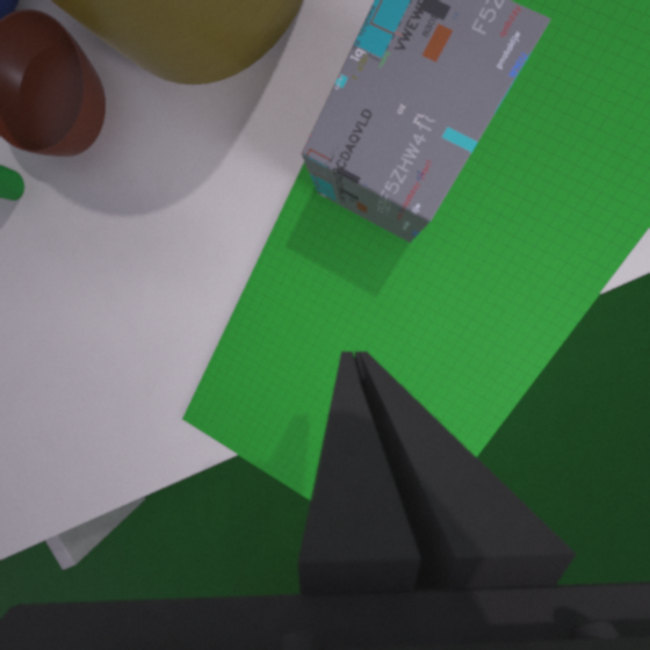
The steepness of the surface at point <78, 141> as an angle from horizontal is 71 degrees.
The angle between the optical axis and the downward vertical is 11 degrees.
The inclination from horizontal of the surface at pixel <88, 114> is 74 degrees.
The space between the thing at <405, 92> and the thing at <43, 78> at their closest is 19.9 cm.
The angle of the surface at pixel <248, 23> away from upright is 11 degrees.
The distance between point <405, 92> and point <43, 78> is 32.2 cm.
